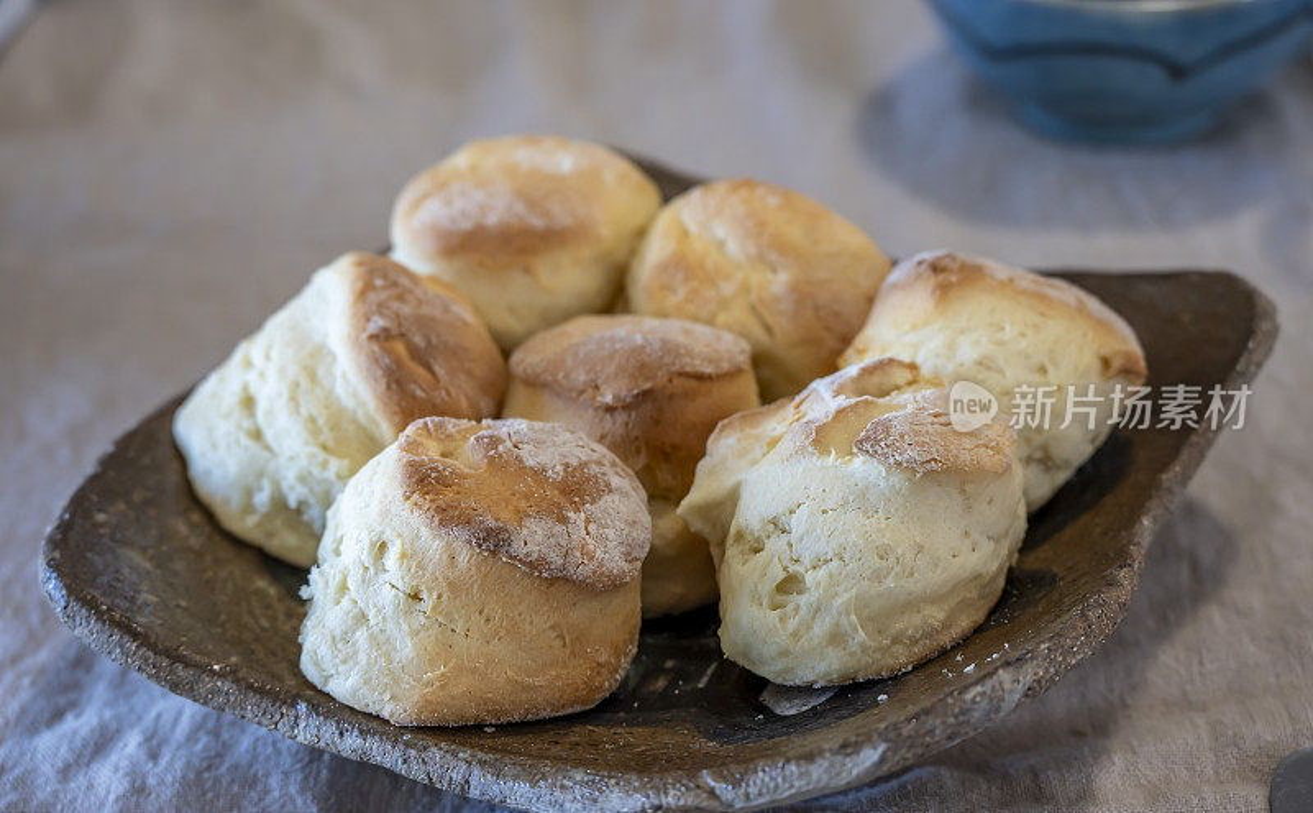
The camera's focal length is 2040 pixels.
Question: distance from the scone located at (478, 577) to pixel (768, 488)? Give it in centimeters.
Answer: Around 5.6 centimeters.

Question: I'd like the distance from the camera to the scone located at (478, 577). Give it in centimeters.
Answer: Around 36.1 centimeters.

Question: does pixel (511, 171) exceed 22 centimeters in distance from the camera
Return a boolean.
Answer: True

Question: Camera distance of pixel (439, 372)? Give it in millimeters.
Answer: Around 409 millimeters.

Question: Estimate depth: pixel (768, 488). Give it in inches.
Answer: Around 14.8 inches.

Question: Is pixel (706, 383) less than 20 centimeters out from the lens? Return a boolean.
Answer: False

